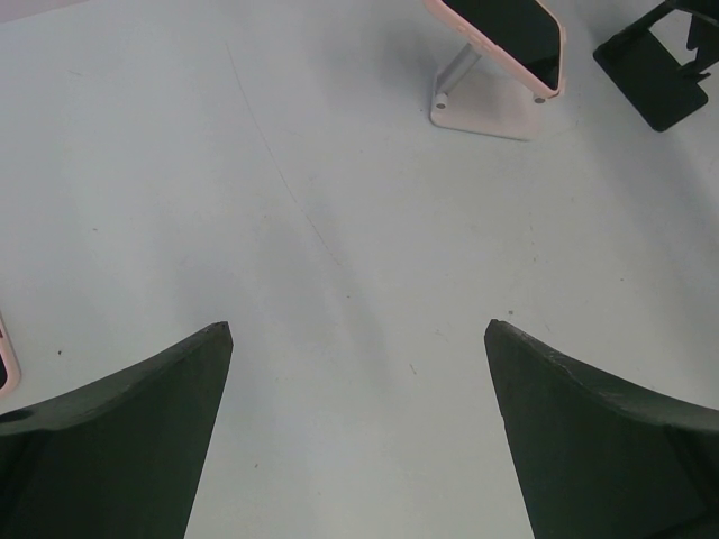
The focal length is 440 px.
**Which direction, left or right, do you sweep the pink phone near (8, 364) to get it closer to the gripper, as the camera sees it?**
right

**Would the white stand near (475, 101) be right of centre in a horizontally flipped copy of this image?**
no

